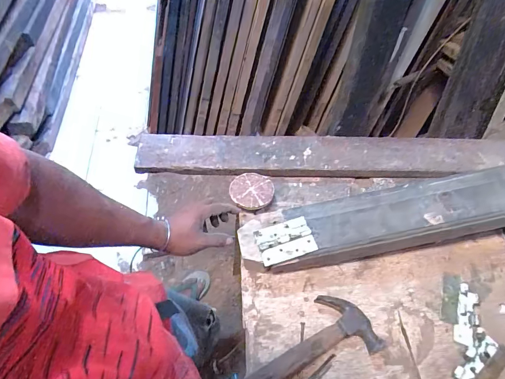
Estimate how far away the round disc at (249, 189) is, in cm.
71.1
